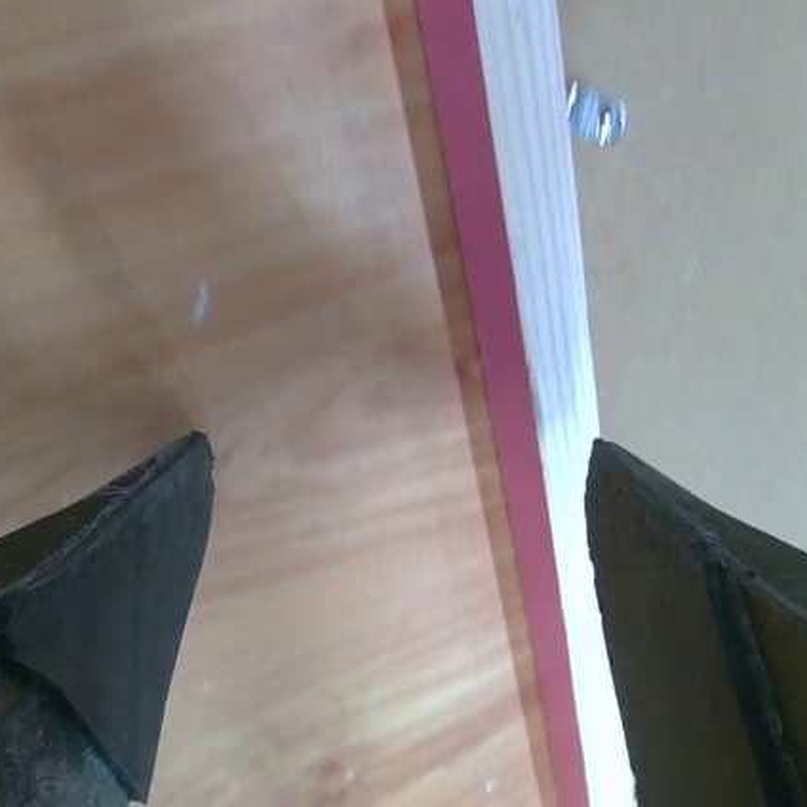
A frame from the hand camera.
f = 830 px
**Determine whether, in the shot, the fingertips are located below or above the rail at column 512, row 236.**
Below

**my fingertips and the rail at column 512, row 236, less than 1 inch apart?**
No

